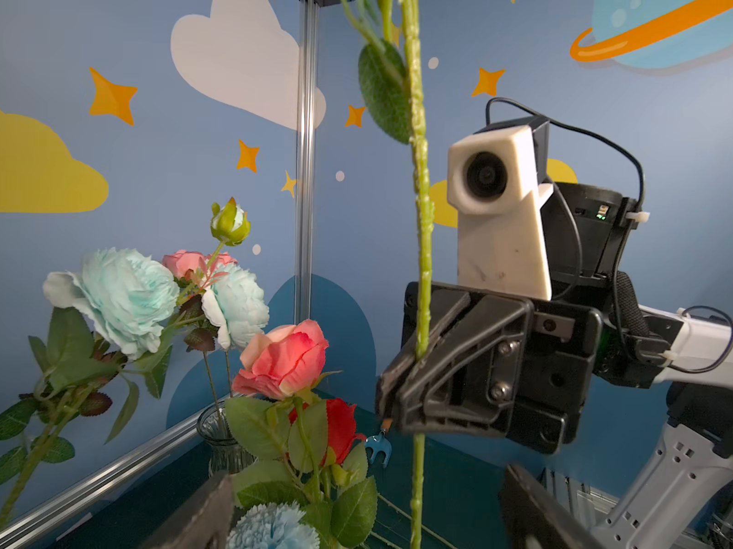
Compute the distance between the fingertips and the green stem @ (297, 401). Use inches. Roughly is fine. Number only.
6

